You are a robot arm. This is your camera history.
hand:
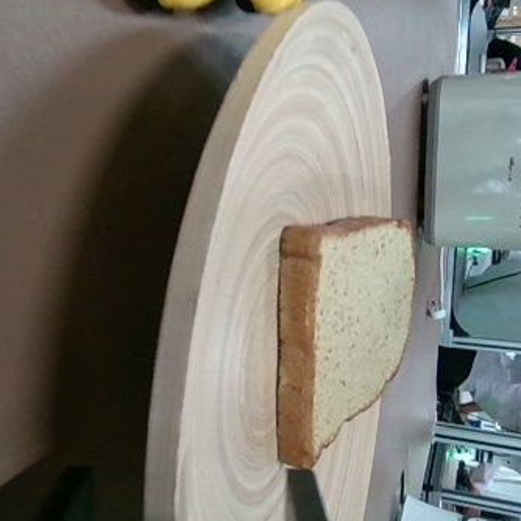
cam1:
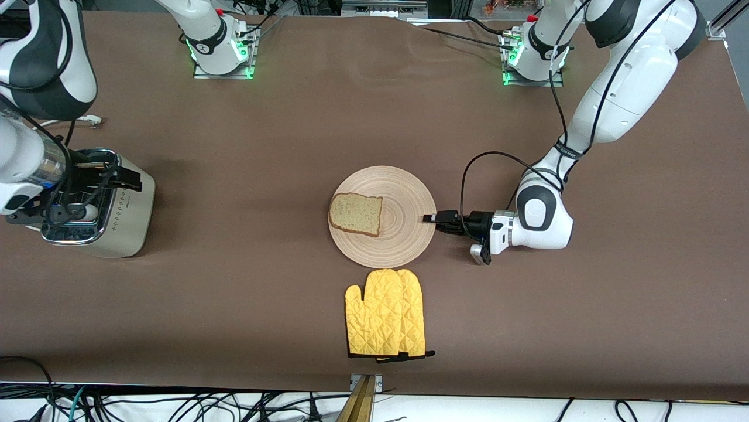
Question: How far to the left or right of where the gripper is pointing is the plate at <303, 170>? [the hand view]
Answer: Right: 43 mm

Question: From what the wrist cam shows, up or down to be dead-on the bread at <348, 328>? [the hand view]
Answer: Up

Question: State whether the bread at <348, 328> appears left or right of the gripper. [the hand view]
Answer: Right

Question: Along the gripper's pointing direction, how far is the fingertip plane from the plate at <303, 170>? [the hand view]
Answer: 110 mm

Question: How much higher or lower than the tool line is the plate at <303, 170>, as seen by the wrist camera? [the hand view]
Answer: Up: 97 mm

